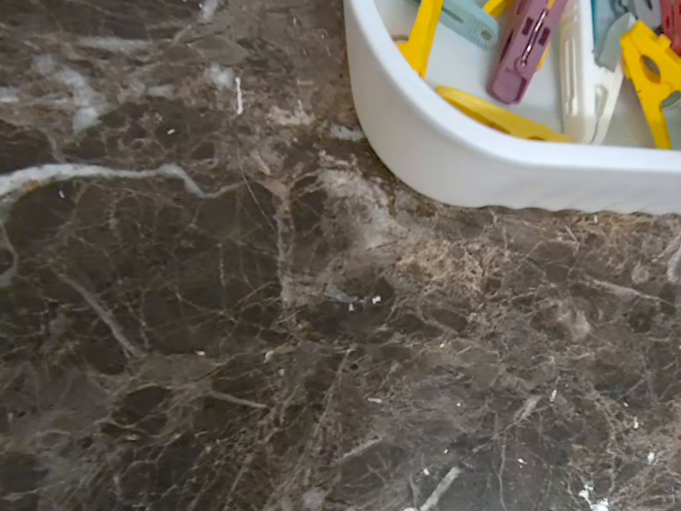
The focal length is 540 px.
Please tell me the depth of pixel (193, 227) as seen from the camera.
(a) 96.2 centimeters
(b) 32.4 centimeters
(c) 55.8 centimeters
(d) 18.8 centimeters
(d) 18.8 centimeters
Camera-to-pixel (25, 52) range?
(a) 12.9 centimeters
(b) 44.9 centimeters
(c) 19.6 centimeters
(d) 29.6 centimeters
(c) 19.6 centimeters
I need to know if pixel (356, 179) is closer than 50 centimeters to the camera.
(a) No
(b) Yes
(b) Yes
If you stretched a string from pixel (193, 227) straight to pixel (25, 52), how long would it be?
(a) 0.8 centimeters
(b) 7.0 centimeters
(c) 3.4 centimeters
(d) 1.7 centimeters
(b) 7.0 centimeters
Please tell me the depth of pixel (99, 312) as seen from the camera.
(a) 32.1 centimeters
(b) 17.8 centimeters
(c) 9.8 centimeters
(b) 17.8 centimeters
